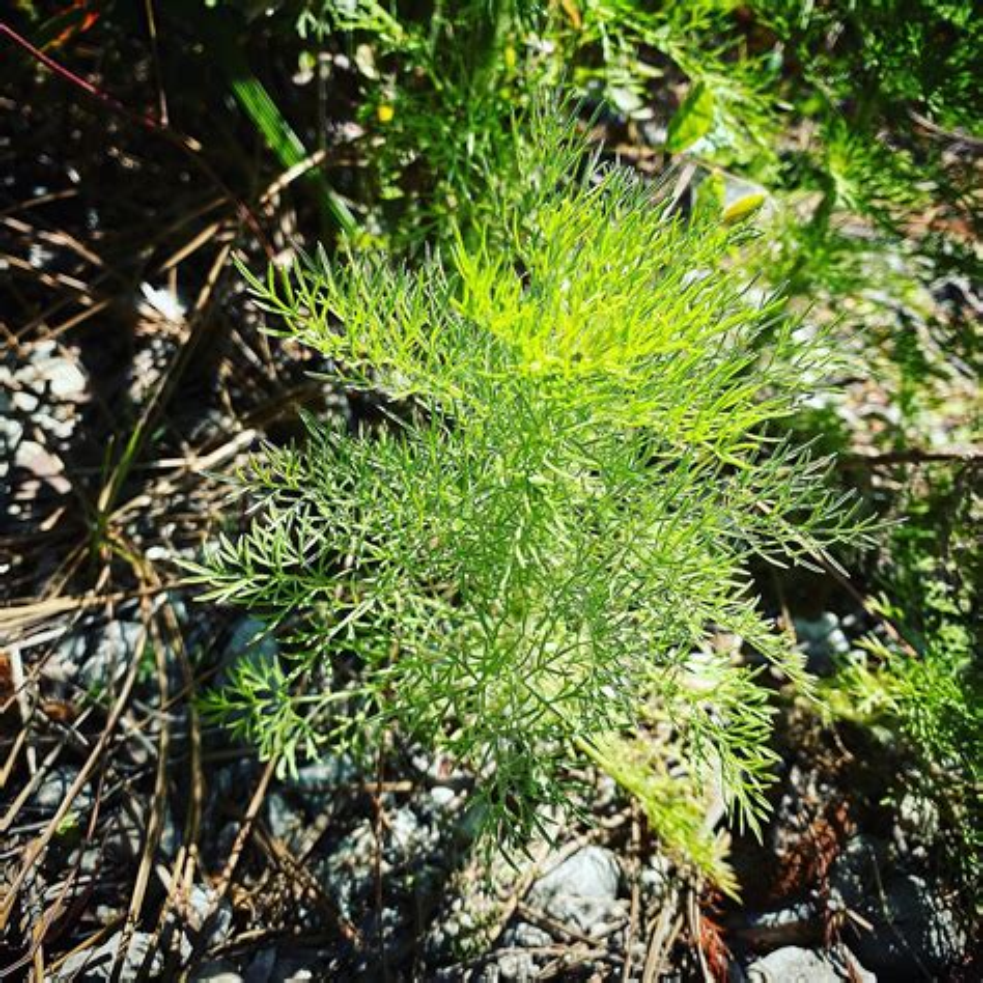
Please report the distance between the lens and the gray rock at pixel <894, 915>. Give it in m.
0.51
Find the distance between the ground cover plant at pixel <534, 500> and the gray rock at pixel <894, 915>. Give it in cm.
23
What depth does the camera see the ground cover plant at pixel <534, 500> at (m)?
0.44
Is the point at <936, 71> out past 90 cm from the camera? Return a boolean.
False
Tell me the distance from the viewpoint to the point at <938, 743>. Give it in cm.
52
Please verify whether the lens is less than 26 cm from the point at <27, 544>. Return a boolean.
False
